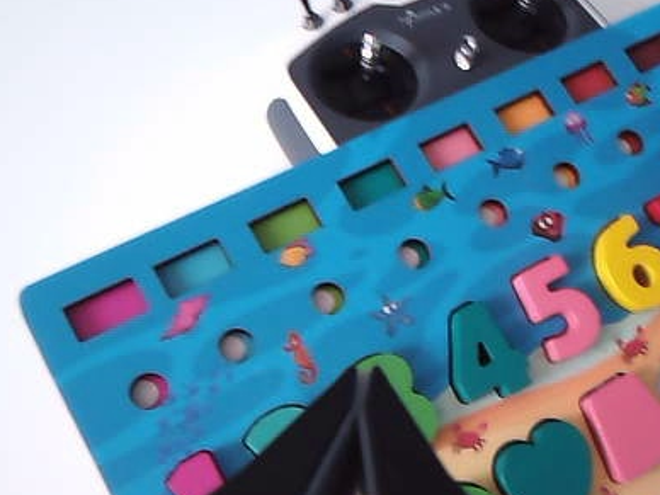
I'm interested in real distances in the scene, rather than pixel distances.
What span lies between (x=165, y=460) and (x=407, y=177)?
0.483 ft

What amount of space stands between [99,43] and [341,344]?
0.243 metres

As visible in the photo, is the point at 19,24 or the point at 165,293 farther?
the point at 19,24

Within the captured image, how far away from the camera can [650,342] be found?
318 mm

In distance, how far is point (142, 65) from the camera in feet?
1.414

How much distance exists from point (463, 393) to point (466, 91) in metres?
0.137

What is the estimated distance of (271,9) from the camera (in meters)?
0.466

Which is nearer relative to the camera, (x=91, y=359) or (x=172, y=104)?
(x=91, y=359)

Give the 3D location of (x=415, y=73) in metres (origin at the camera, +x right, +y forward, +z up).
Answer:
(0.041, 0.372, 0.083)

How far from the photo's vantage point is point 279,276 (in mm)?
305

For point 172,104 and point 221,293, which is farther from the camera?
point 172,104

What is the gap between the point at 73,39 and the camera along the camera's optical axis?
1.456ft

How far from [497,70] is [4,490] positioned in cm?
28.3

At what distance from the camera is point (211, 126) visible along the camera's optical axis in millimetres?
404

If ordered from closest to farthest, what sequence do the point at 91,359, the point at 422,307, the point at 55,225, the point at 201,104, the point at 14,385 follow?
the point at 91,359 → the point at 422,307 → the point at 14,385 → the point at 55,225 → the point at 201,104

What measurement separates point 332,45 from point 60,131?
14.4 centimetres

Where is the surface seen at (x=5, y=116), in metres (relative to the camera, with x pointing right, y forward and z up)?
(-0.162, 0.410, 0.065)

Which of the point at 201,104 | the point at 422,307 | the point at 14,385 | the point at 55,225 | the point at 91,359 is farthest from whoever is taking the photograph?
the point at 201,104

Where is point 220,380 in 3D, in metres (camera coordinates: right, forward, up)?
(-0.040, 0.288, -0.049)

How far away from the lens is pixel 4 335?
0.350 metres

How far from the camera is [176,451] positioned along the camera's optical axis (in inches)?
10.87

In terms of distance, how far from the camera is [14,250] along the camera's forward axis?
371 mm
